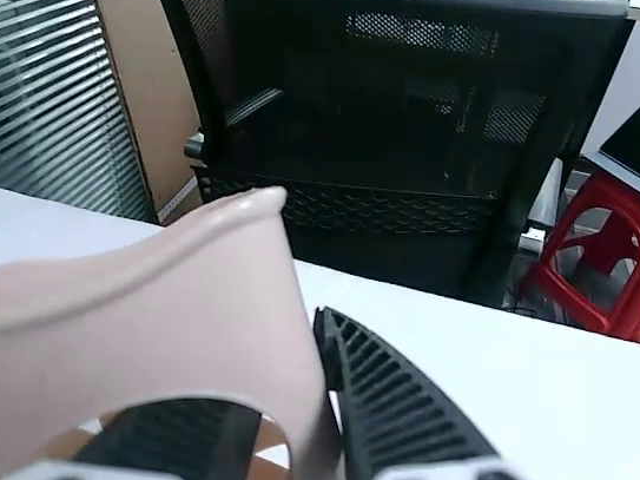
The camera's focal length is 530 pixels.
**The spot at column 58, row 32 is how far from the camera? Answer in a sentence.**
The range from the camera to the spot at column 58, row 32 is 84.2 cm.

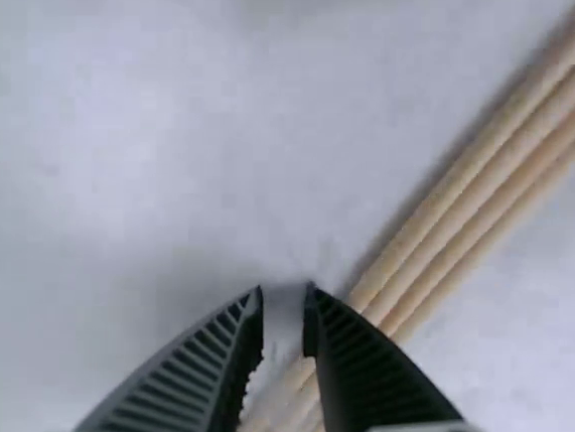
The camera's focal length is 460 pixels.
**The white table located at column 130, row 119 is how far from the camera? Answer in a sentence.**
The range from the camera to the white table located at column 130, row 119 is 9.8 cm.

